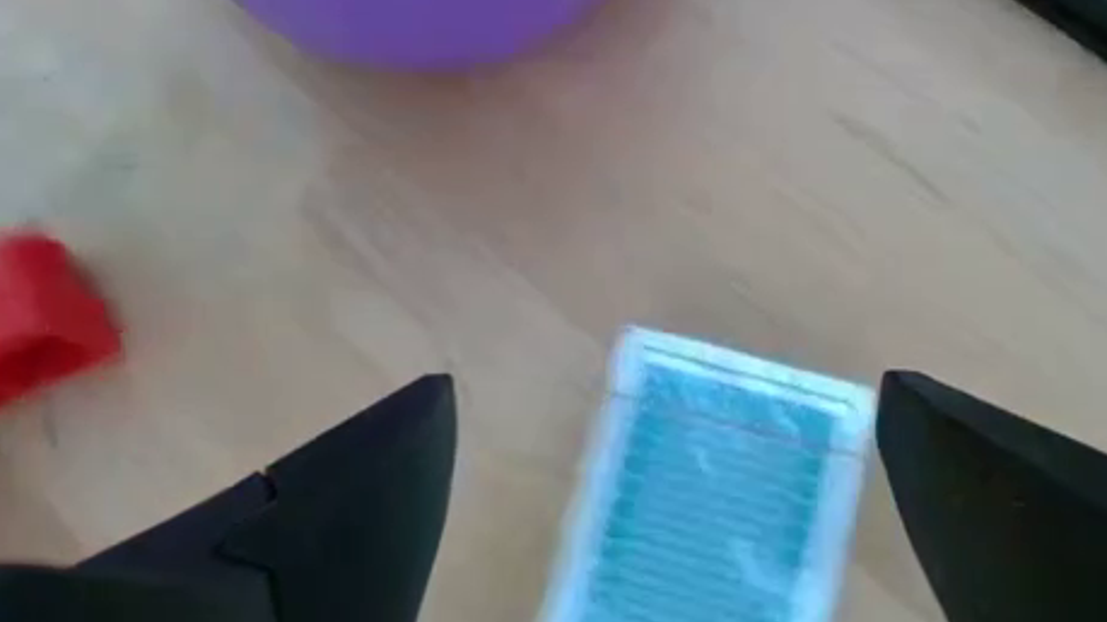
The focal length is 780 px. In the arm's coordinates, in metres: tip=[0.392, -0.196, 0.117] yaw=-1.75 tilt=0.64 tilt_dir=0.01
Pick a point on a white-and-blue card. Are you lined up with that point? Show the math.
White-and-blue card: pixel (712, 507)
Going straight down, the gripper lands at: (679, 439)
Offset right in the picture ~ 0.008 m
Offset up in the picture ~ -0.017 m
Picture right, in the arm's axes = (cos(yaw), sin(yaw)) = (cos(-1.75), sin(-1.75)) = (-0.178, -0.984)
Picture up, in the arm's axes = (-sin(yaw), cos(yaw)) = (0.984, -0.178)
Move = offset right * picture right + offset up * picture up = 0.008 * (-0.178, -0.984) + (-0.017) * (0.984, -0.178) = (-0.018, -0.005) m
Target = tip + move = (0.392, -0.196) + (-0.018, -0.005) = (0.374, -0.201) m
Distance to move = sqrt((-0.018)**2 + (-0.005)**2) = 0.019 m
Lined up (within 0.02 m)? 0.019 < 0.02, so yes
